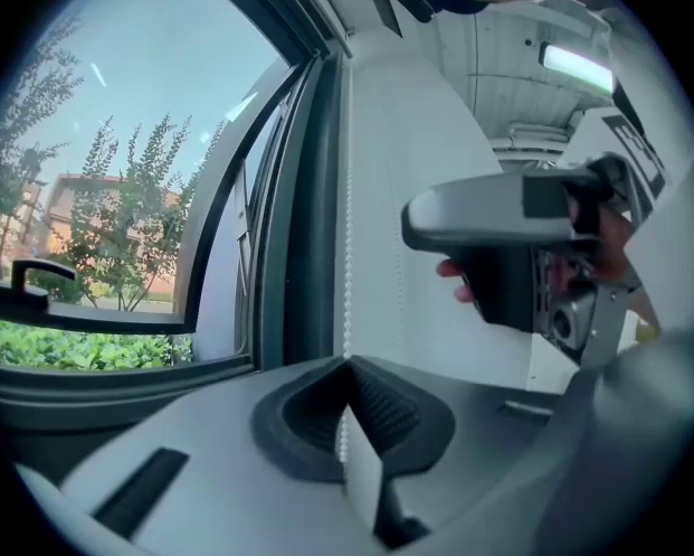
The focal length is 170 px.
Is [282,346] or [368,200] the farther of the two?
[368,200]

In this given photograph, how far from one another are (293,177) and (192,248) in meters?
0.23

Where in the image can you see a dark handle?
(19, 276)

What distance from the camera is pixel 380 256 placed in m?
0.21

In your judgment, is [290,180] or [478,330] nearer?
[478,330]

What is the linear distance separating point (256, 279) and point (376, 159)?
239 millimetres

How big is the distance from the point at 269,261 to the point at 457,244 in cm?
16.3

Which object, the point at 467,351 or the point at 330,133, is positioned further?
the point at 330,133

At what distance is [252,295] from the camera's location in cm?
16.1

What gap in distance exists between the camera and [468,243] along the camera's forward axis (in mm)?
70

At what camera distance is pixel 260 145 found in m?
0.28

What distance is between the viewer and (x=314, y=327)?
0.599ft

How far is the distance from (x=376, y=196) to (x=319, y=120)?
0.19 m

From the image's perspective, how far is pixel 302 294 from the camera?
7.62 inches

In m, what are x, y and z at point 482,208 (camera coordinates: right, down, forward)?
(0.061, -0.031, 0.061)

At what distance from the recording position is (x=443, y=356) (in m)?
0.16

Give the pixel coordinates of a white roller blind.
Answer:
(416, 157)

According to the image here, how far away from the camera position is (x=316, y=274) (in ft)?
0.63

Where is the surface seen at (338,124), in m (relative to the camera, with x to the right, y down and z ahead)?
(-0.016, -0.291, 0.253)
